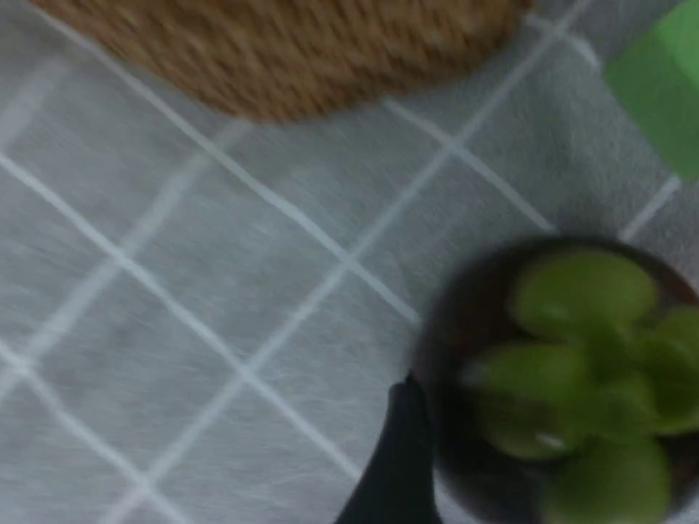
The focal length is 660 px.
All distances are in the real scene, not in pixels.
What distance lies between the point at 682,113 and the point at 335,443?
0.373 feet

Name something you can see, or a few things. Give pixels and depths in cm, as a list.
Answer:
- mangosteen [587,378]: 12.0 cm

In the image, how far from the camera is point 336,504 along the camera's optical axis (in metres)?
0.170

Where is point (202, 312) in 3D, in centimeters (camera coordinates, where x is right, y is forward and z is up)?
(-4.0, 17.9, -1.4)

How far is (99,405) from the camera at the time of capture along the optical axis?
18.0cm

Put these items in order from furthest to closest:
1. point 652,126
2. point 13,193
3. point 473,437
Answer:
point 13,193 > point 652,126 > point 473,437

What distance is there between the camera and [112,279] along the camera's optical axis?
0.183 m

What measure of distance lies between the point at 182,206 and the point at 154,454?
0.068 meters

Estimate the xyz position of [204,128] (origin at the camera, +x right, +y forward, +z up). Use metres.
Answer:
(-0.040, 0.184, 0.037)

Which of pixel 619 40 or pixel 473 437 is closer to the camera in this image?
pixel 473 437

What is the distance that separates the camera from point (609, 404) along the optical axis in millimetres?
116

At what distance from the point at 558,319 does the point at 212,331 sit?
0.093 m

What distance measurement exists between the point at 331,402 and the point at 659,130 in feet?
0.345

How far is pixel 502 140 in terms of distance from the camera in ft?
0.574

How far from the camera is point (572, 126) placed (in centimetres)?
17.3

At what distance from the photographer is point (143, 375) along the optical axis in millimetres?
179

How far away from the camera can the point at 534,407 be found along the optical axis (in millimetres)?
120

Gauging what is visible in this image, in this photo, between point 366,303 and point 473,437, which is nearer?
point 473,437
